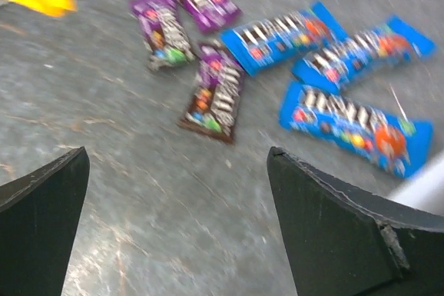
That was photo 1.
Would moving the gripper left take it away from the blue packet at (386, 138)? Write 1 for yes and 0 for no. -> 1
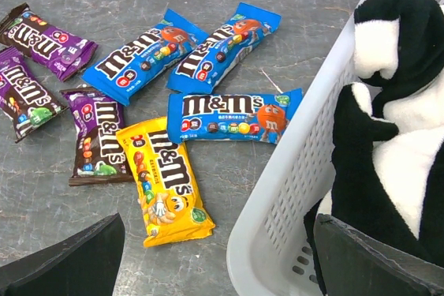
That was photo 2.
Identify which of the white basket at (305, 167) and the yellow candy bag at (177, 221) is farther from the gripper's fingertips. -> yellow candy bag
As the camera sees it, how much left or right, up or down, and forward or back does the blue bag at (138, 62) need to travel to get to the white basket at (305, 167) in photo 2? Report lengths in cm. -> 15.1 to the right, 11.5 down, 9.7 back
